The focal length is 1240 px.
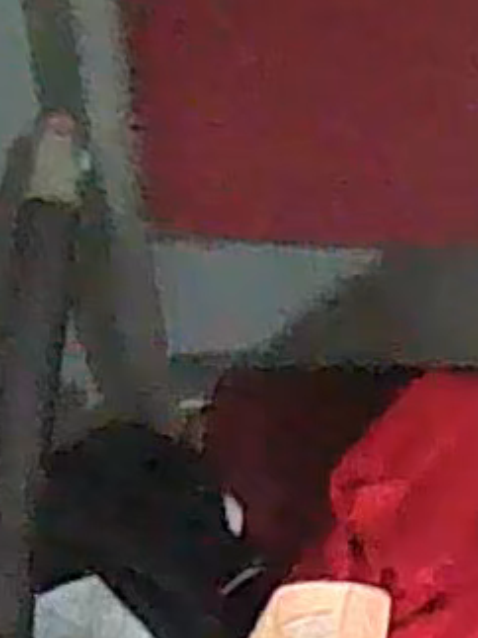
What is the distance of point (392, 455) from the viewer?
0.673m

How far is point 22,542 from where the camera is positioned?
62.5 cm

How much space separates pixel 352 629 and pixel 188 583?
13.8cm

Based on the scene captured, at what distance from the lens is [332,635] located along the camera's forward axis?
2.020 ft

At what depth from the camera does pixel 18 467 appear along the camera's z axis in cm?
63.7

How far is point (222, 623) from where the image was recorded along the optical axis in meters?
0.725

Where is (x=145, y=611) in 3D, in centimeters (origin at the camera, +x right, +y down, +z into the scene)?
(-5.4, 16.7, 70.6)

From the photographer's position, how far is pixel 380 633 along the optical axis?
625 millimetres

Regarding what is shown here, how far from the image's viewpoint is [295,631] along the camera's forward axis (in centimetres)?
61.4

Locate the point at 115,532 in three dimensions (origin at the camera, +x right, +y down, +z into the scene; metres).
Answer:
(-0.072, 0.123, 0.721)

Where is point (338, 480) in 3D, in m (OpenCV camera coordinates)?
(0.054, 0.089, 0.677)

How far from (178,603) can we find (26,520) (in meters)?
0.129

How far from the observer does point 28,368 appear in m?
0.657

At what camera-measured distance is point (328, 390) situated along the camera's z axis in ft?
2.862

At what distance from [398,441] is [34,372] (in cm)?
19.7
